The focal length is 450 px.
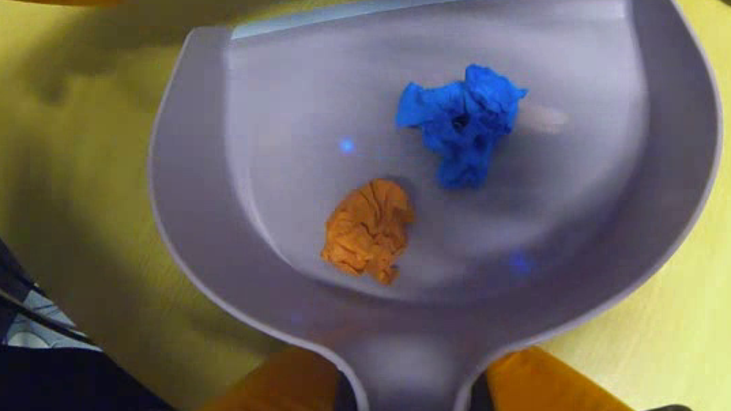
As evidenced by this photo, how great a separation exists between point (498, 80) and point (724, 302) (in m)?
0.145

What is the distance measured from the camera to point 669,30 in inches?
4.52

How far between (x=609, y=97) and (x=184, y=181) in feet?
0.543

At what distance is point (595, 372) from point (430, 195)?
104 mm

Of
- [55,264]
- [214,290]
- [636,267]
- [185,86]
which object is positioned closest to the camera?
[636,267]

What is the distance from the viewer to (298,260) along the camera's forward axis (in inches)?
6.61

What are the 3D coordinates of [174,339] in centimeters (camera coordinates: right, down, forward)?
(-9.3, 7.8, 19.1)

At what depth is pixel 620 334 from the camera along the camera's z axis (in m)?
0.144

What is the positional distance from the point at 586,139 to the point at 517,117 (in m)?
0.027

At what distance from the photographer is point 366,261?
158 millimetres

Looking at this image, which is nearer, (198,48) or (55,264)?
(198,48)

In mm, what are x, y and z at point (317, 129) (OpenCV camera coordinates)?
(-20, -34, 173)

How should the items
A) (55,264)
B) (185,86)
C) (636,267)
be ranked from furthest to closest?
(55,264), (185,86), (636,267)

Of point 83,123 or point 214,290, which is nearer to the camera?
point 214,290

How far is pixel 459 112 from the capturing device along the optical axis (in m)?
0.154

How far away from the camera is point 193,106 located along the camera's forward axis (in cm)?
16.8

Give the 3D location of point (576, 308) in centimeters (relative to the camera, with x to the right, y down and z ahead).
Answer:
(5.7, 3.4, 10.8)

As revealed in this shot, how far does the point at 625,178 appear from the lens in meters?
0.133

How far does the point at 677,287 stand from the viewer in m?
0.141

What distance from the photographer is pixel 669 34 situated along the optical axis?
115mm

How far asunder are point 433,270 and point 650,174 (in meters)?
0.084

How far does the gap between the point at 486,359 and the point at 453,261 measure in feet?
0.163
